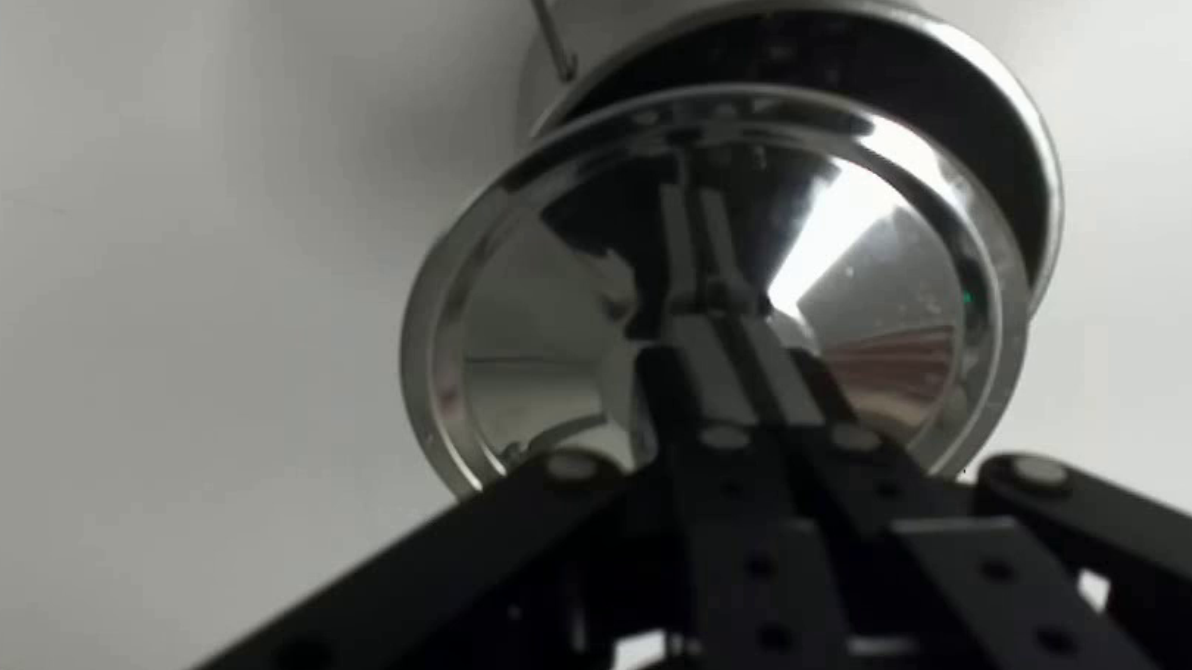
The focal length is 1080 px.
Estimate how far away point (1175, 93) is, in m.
0.25
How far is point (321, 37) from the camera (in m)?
0.25
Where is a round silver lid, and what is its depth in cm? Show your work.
Pixel: (718, 198)
Edges: (411, 297), (1024, 271)
Size in pixels = sqrt((1024 - 411)^2 + (297 - 271)^2) = 614 px
Actual size: about 10.2 cm
Distance = focal length * actual size / size in pixels = 1080 * 10.2 / 614 = 17.9 cm
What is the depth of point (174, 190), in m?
0.27
